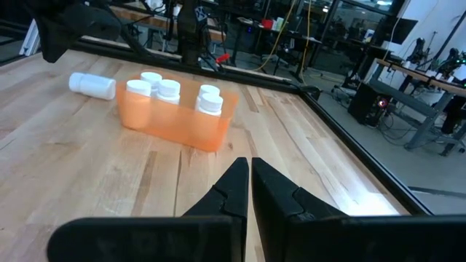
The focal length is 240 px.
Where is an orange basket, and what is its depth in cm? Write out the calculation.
Location: (170, 121)
Opposite edges: (117, 90), (228, 124)
Size in the image = sqrt((228 - 117)**2 + (124 - 90)**2) = 116 px
Physical size ~ 17.4 cm
Depth = focal length * physical size / size in the image = 240 * 17.4 / 116 = 36.0 cm
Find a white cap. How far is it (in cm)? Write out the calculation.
Location: (138, 86)
Opposite edges: (126, 83), (150, 89)
Size in the image = sqrt((150 - 126)**2 + (89 - 83)**2) = 25 px
Physical size ~ 3.5 cm
Depth = focal length * physical size / size in the image = 240 * 3.5 / 25 = 33.6 cm
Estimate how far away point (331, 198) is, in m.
0.352
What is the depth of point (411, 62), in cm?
318.1
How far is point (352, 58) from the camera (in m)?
4.236
